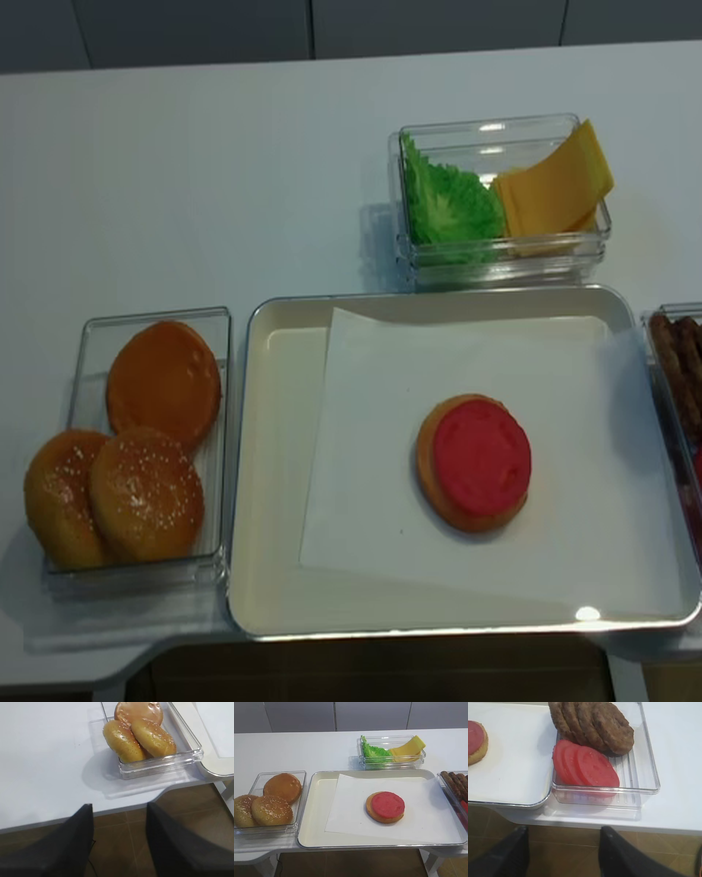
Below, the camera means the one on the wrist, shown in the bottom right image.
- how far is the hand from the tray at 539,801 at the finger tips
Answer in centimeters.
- Distance is 15.4 cm.
